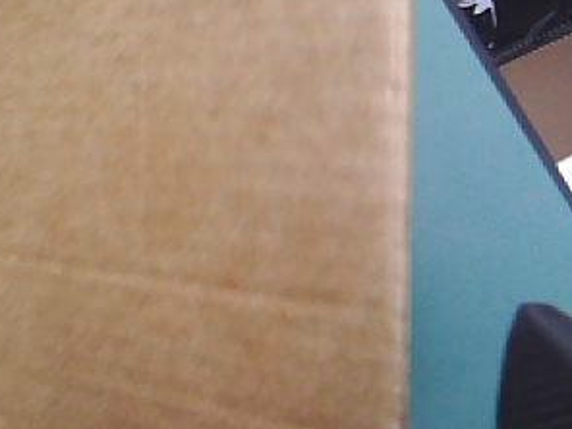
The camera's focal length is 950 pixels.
[request] I'd like the distance from the camera to the spot at pixel (453, 343). Report lengths in cm.
[reply] 23.8 cm
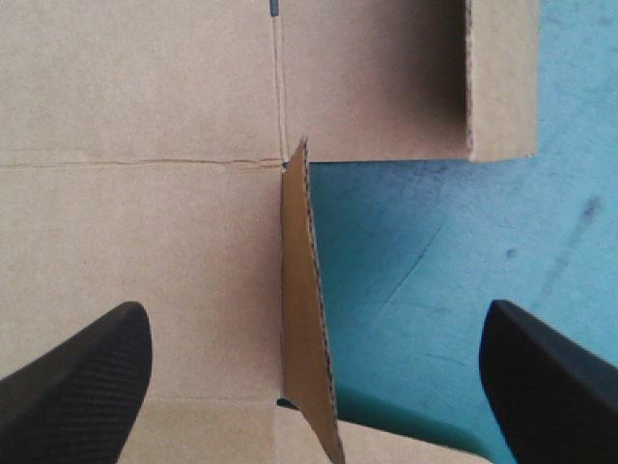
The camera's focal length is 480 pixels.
[request] I'd like the distance from the camera to the spot at pixel (92, 143). Report lengths in cm.
[reply] 21.0 cm
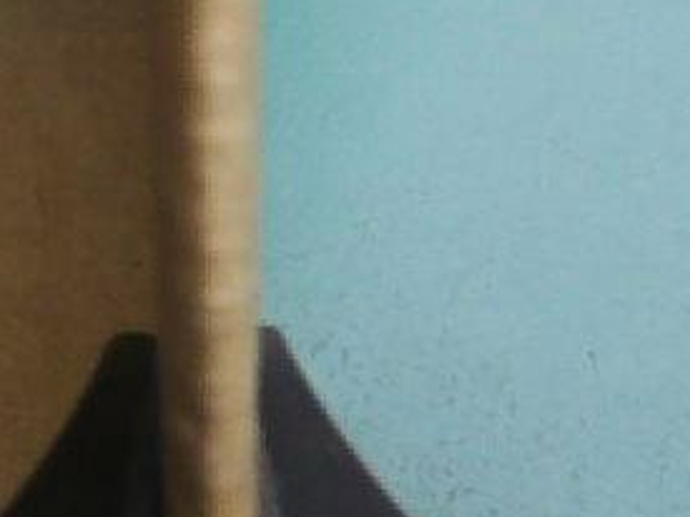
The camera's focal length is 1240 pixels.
[request] I'd like the distance from the camera to the spot at pixel (673, 154). Report lengths in cm.
[reply] 49.7 cm
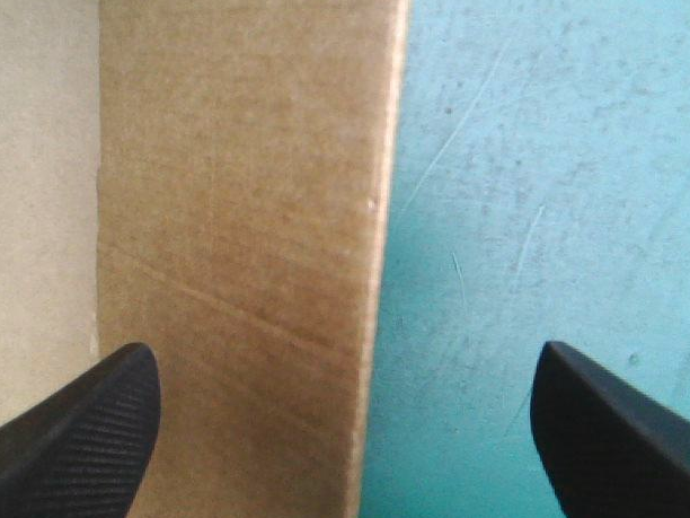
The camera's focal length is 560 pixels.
[request] I'd like the distance from the camera to the spot at pixel (395, 506). Report lengths in cm.
[reply] 22.9 cm
